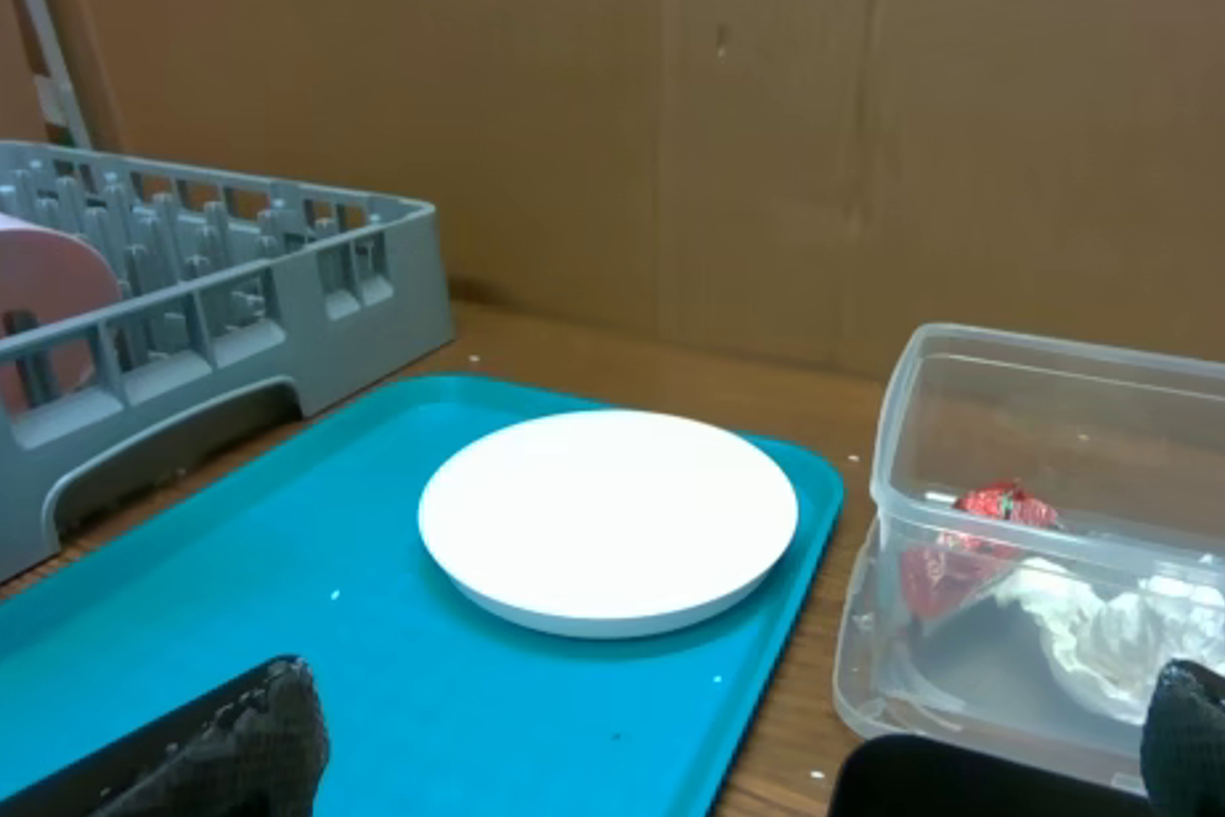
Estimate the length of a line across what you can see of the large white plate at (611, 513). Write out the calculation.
Physical size: about 17.8 cm
Edges: (420, 525), (794, 525)
Apparent size = 794 - 420 = 374 px
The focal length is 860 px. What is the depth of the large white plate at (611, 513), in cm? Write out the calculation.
Depth = focal length * physical size / apparent size = 860 * 17.8 / 374 = 40.9 cm
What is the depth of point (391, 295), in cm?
60.2
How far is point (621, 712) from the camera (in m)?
0.332
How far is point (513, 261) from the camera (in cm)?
71.4
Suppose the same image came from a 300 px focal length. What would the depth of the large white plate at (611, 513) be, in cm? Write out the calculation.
Depth = focal length * physical size / apparent size = 300 * 17.8 / 374 = 14.3 cm
